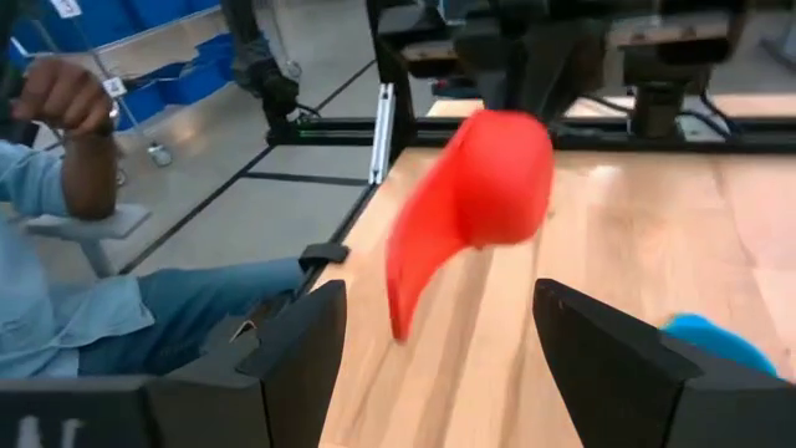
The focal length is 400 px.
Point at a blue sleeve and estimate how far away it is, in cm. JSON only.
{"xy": [31, 188], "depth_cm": 73.3}
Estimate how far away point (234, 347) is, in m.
0.068
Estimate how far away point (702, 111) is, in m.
0.512
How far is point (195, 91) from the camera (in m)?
3.022
